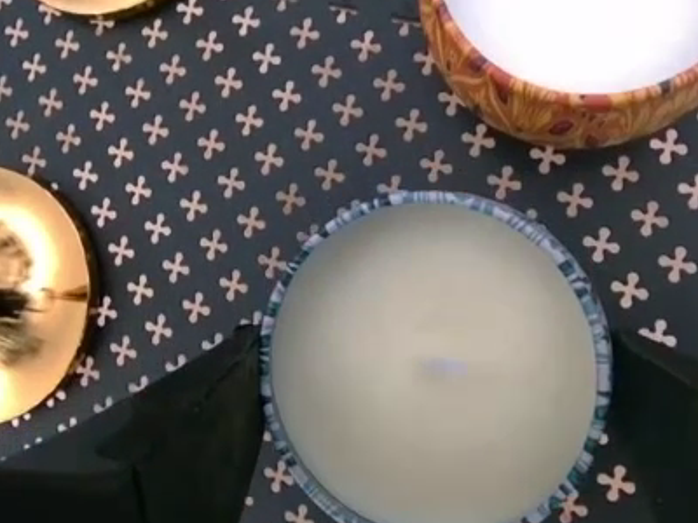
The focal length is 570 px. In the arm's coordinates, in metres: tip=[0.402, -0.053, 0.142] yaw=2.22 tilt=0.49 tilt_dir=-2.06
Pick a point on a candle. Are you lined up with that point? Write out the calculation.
Candle: at (595, 14)
Spot straight below the gripper: (440, 357)
Error right in the picture ≈ 0.029 m
Error up in the picture ≈ 0.057 m
Picture right, in the arm's axes = (cos(yaw), sin(yaw)) = (cos(2.22), sin(2.22)) = (-0.605, 0.797)
Picture up, in the arm's axes = (-sin(yaw), cos(yaw)) = (-0.797, -0.605)
Move = error right × picture right + error up × picture up = 0.029 × (-0.605, 0.797) + 0.057 × (-0.797, -0.605) = (-0.063, -0.011) m
Goal = tip + move = (0.402, -0.053) + (-0.063, -0.011) = (0.339, -0.064) m
Length of the move = √((-0.063)² + (-0.011)²) = 0.064 m
Lined up (within 0.02 m)? 0.064 ≥ 0.02, so no
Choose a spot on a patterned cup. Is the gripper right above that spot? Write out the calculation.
Patterned cup: at (555, 115)
Spot straight below the gripper: (440, 357)
Error right in the picture ≈ 0.023 m
Error up in the picture ≈ 0.042 m
Picture right, in the arm's axes = (cos(yaw), sin(yaw)) = (cos(2.22), sin(2.22)) = (-0.605, 0.797)
Picture up, in the arm's axes = (-sin(yaw), cos(yaw)) = (-0.797, -0.605)
Move = error right × picture right + error up × picture up = 0.023 × (-0.605, 0.797) + 0.042 × (-0.797, -0.605) = (-0.047, -0.007) m
Goal = tip + move = (0.402, -0.053) + (-0.047, -0.007) = (0.355, -0.060) m
Length of the move = √((-0.047)² + (-0.007)²) = 0.048 m
Lined up (within 0.02 m)? 0.048 ≥ 0.02, so no
